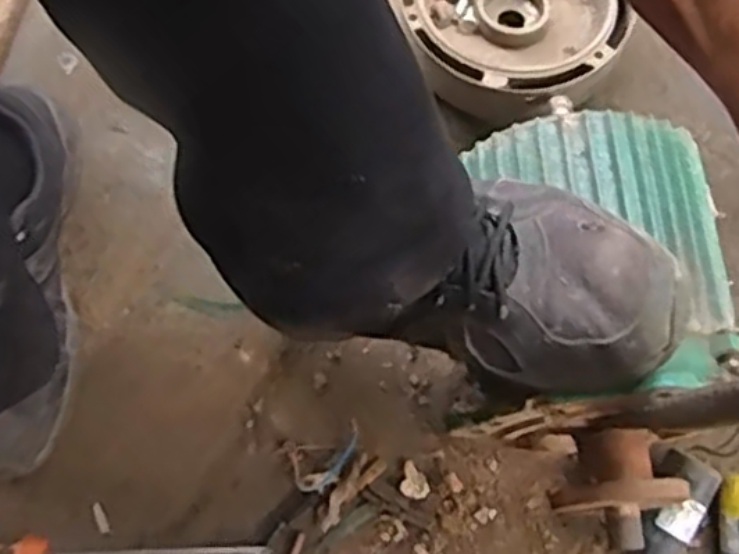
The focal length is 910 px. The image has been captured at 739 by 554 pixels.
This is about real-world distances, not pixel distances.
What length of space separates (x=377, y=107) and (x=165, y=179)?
460mm

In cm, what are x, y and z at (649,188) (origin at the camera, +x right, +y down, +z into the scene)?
(16.6, -5.3, 52.5)

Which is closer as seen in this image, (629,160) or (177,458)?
(629,160)

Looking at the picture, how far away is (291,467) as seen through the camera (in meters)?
0.659

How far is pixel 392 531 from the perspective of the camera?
0.646 meters

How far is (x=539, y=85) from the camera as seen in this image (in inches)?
24.60

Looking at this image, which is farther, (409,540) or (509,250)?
(409,540)

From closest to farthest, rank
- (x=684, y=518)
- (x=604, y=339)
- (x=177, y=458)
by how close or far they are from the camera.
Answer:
(x=604, y=339) < (x=684, y=518) < (x=177, y=458)

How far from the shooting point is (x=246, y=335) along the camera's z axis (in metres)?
0.684

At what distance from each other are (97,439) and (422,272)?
0.376 metres

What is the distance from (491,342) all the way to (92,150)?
406mm

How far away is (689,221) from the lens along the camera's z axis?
0.524 metres

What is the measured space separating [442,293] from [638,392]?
0.118 metres

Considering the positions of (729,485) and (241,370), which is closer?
(729,485)

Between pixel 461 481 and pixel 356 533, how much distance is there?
0.266 feet

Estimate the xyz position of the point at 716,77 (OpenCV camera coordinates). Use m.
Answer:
(0.090, -0.052, 0.227)

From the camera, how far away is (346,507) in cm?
64.8

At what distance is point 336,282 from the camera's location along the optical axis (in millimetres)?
364

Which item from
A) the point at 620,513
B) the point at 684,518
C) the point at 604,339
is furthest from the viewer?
the point at 684,518

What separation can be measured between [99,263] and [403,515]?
0.292m

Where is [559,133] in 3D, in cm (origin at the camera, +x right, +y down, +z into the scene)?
(11.4, -8.6, 53.3)

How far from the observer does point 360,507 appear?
0.648 m

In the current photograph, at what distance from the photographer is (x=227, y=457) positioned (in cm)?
66.5
